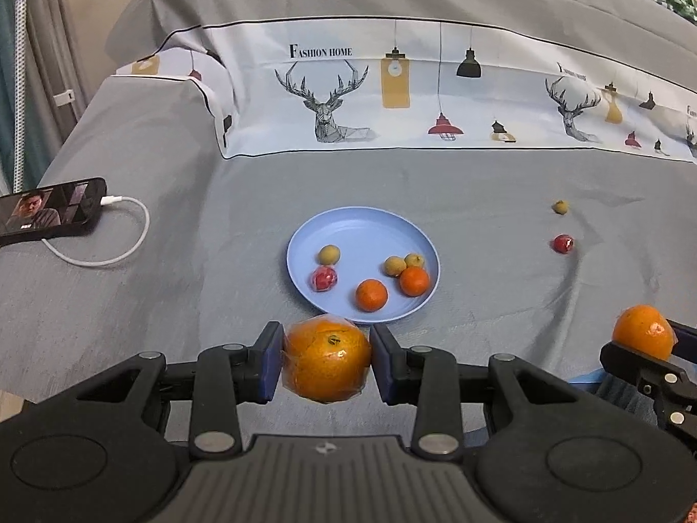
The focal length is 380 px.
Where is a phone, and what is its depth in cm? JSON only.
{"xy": [59, 210], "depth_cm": 31.8}
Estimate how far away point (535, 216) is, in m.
0.605
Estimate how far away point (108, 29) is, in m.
0.813
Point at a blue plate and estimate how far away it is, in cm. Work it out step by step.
Location: (366, 235)
Edge pixels: (290, 240), (435, 288)
Size in pixels = √((435 - 290)² + (288 - 240)²) = 153 px
True size ≈ 20.4 cm
Depth = focal length · true size / size in pixels = 380 · 20.4 / 153 = 50.7 cm
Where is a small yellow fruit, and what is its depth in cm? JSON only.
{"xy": [392, 268], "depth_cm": 49.9}
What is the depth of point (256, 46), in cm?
69.9
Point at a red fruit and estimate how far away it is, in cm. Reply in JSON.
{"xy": [563, 245], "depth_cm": 53.8}
